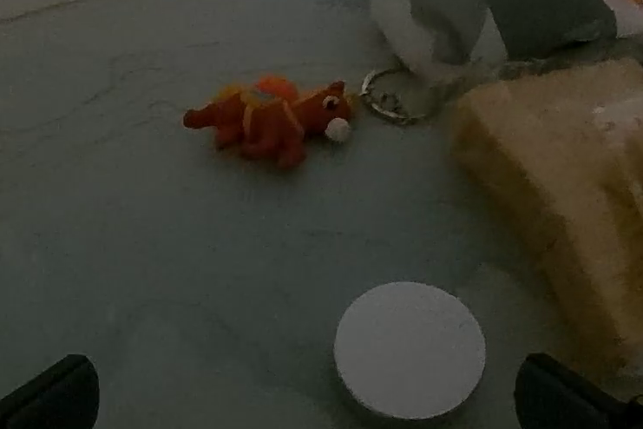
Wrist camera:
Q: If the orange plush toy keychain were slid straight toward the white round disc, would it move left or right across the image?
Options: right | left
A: right
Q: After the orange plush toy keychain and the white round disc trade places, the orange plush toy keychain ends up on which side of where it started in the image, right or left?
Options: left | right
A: right
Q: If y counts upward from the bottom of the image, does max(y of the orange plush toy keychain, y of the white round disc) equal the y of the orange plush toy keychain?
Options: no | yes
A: yes
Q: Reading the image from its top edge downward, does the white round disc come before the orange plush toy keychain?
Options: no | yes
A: no
